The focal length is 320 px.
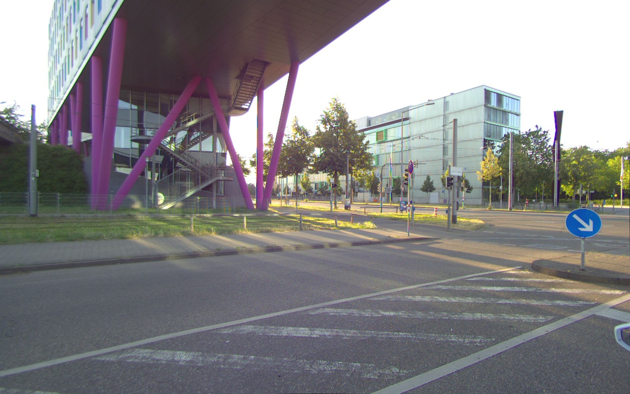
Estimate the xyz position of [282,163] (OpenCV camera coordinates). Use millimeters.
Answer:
(-6247, -6310, 58130)

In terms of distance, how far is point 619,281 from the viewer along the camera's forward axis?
20.2 feet

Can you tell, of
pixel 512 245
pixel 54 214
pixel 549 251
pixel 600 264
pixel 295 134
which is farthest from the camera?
pixel 295 134

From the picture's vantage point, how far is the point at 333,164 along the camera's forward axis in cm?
3775

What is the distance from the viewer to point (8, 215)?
691 inches

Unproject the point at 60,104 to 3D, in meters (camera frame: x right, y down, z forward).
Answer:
(-33.92, -12.03, 42.60)

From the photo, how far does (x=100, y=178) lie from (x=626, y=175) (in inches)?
3831

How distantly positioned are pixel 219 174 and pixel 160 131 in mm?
6286

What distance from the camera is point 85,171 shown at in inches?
1229

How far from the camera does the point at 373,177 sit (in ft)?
238

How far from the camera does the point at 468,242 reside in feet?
39.6

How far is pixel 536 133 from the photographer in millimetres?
65796

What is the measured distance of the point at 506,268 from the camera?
7.31 metres

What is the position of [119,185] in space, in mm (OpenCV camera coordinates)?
(-16249, -1148, 26567)

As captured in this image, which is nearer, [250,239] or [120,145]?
[250,239]

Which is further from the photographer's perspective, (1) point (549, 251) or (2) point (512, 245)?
(2) point (512, 245)

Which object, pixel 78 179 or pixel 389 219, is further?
pixel 78 179

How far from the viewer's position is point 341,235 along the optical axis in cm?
1267

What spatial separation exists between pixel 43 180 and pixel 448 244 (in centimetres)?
3290

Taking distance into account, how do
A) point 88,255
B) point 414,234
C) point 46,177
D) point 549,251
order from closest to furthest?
point 88,255
point 549,251
point 414,234
point 46,177

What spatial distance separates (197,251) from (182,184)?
28287 millimetres

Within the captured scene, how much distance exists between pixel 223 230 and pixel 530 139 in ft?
246

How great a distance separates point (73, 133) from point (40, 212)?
18119 mm
